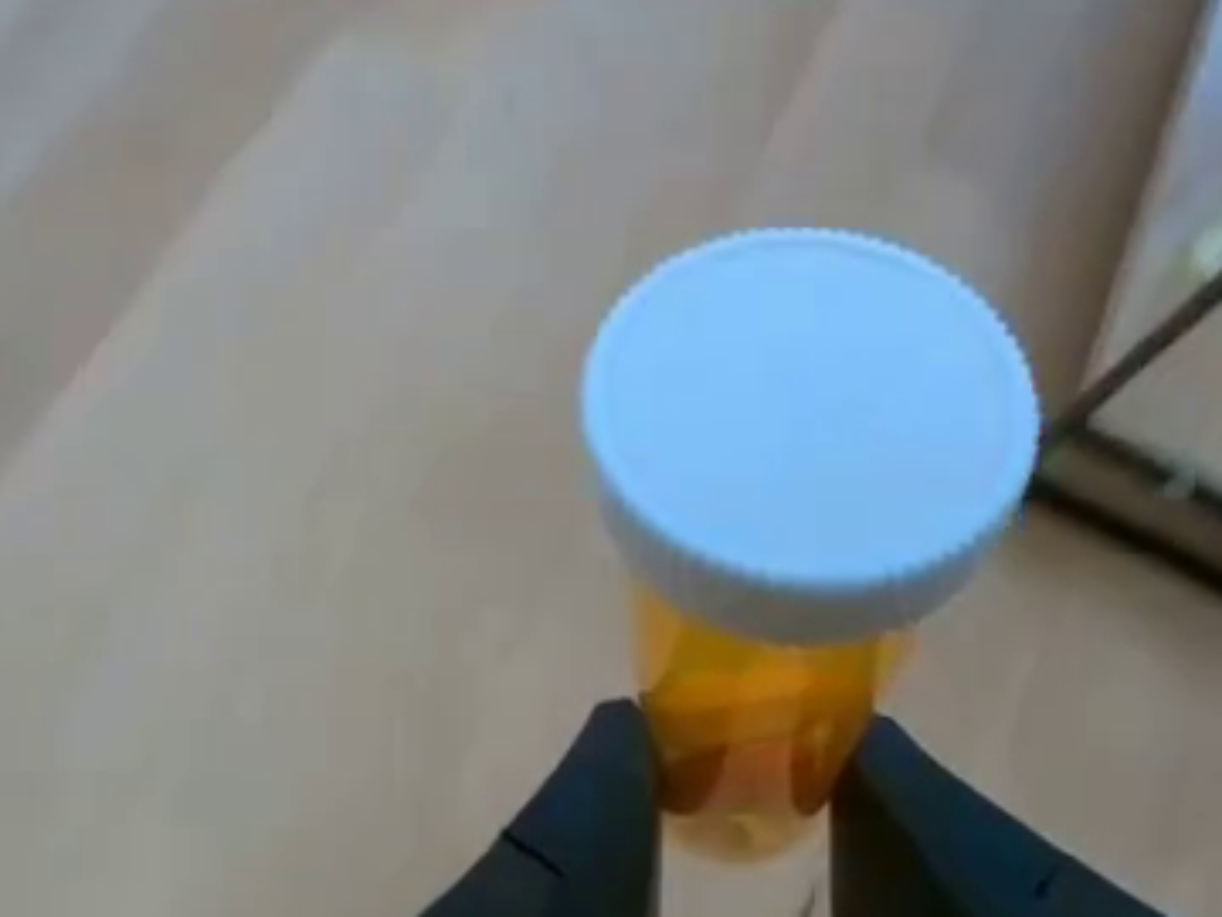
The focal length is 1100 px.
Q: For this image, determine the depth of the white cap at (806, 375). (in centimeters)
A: I'd say 7.2 centimeters.
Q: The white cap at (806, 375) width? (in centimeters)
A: Around 2.9 centimeters, I'd say.
